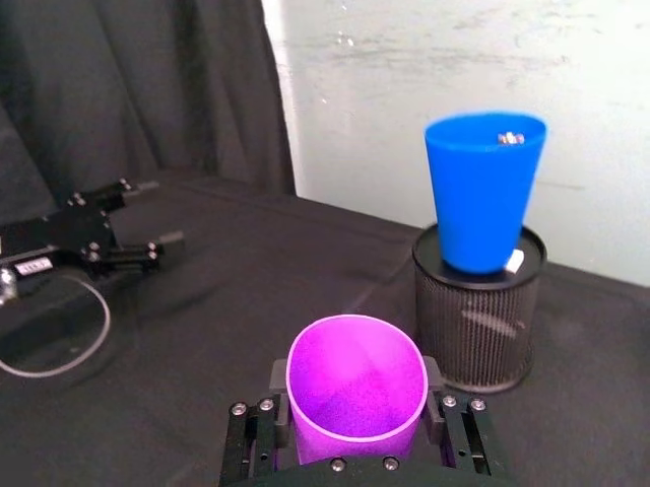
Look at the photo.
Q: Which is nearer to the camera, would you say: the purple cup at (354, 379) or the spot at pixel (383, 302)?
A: the purple cup at (354, 379)
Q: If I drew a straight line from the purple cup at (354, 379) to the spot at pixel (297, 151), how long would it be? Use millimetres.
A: roughly 868 mm
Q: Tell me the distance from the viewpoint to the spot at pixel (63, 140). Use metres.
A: roughly 0.684 m
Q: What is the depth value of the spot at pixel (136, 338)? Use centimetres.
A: roughly 38.0 cm
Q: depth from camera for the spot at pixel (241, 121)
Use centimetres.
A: roughly 88.3 cm
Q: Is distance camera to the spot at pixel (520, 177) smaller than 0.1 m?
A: nope
